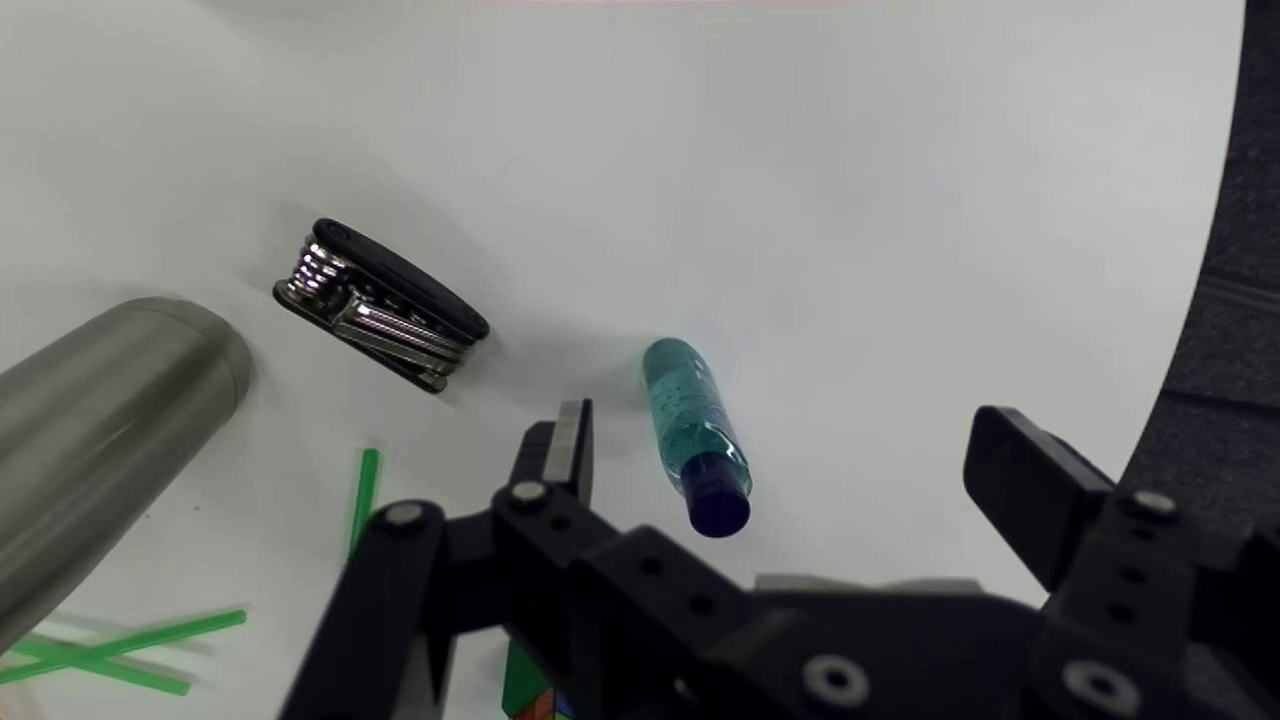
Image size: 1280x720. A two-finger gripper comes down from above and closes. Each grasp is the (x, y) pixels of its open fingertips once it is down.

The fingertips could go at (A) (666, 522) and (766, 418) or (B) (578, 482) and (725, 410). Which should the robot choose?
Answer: A

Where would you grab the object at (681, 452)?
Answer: [[626, 487], [778, 423]]

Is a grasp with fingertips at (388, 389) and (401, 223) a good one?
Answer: Yes

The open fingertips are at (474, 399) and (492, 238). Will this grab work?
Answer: No

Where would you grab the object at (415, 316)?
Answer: [[352, 373], [429, 228]]

